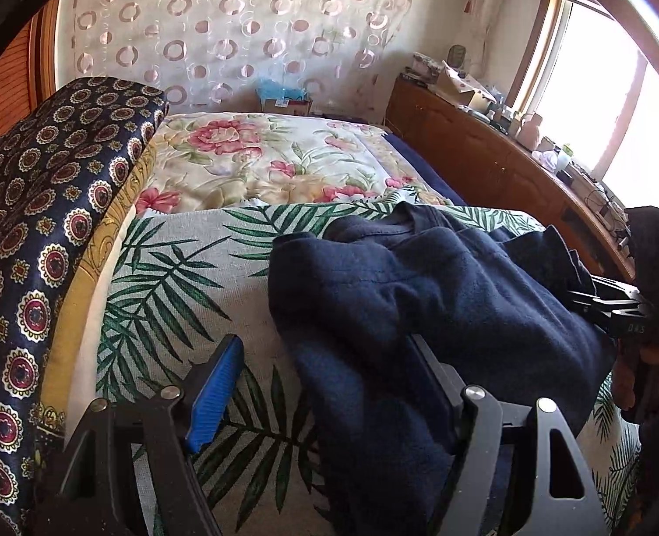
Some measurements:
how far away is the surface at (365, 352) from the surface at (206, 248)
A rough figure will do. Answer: 0.10 m
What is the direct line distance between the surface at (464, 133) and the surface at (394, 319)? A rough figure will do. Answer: 1.55 m
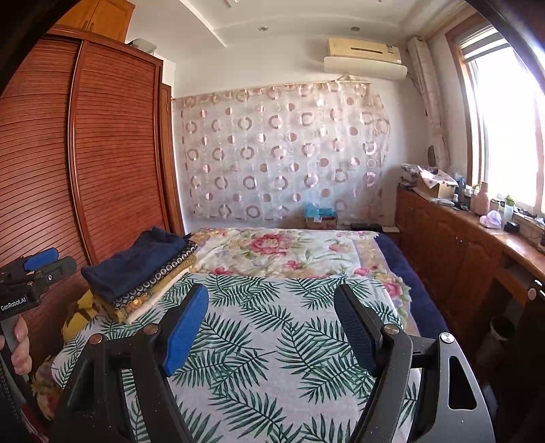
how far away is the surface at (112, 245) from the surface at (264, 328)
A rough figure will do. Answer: 0.94 m
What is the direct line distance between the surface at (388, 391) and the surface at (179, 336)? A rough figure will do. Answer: 0.08 m
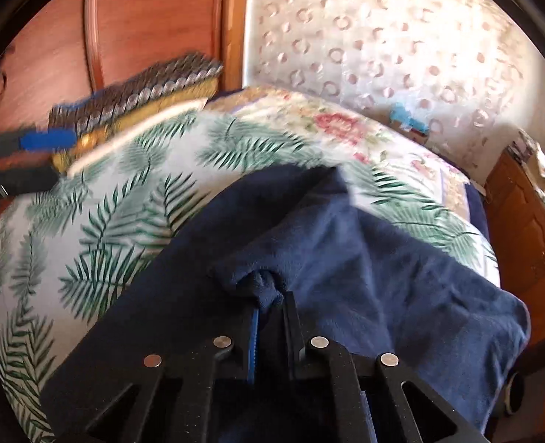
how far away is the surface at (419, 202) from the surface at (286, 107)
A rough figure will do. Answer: 0.96 m
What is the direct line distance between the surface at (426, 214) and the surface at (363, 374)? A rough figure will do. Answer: 0.24 m
